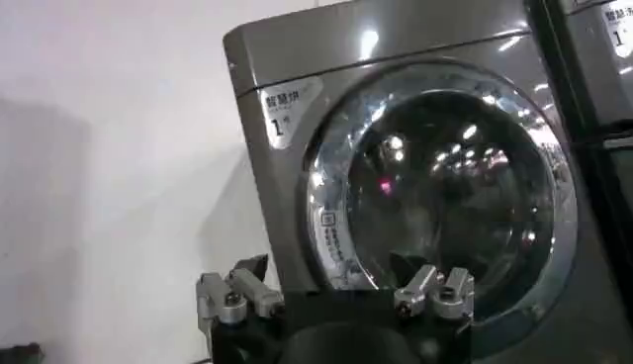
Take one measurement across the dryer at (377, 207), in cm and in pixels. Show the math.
Actual size ~ 66.5 cm
Edge pixels: (268, 233), (573, 161)
Apparent size = sqrt((573 - 268)**2 + (233 - 161)**2) = 313 px
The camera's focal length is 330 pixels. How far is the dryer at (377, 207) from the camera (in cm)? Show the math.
Distance = focal length * actual size / apparent size = 330 * 66.5 / 313 = 70.1 cm
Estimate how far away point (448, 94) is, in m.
0.65
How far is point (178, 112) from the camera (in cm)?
135.7
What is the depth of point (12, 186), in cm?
122.9
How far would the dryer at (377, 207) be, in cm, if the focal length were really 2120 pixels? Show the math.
Distance = focal length * actual size / apparent size = 2120 * 66.5 / 313 = 450.4 cm
